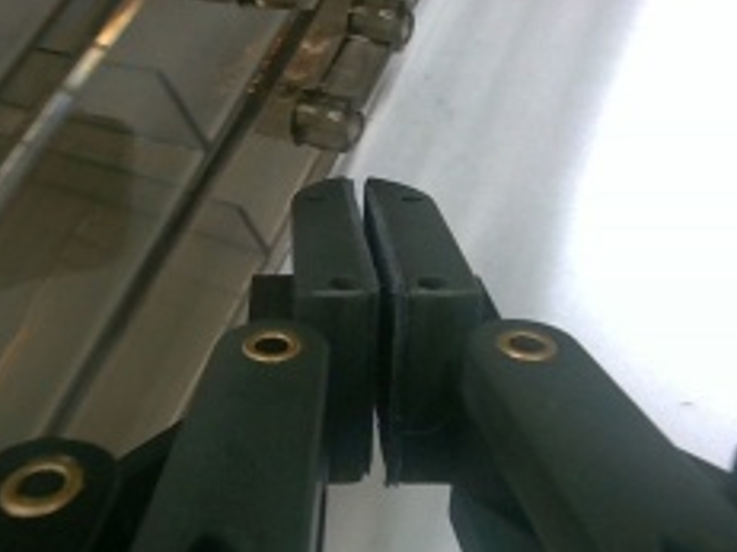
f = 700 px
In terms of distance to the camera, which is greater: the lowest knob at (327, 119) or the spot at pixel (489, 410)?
The lowest knob at (327, 119)
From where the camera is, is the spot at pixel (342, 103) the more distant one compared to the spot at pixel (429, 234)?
Yes
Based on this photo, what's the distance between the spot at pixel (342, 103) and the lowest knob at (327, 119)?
Roughly 4 millimetres
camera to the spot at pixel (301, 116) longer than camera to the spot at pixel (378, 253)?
Yes
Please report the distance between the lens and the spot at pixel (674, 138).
Roughly 136 millimetres
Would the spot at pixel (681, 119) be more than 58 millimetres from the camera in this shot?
Yes
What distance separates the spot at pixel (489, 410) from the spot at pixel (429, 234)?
Roughly 28 millimetres
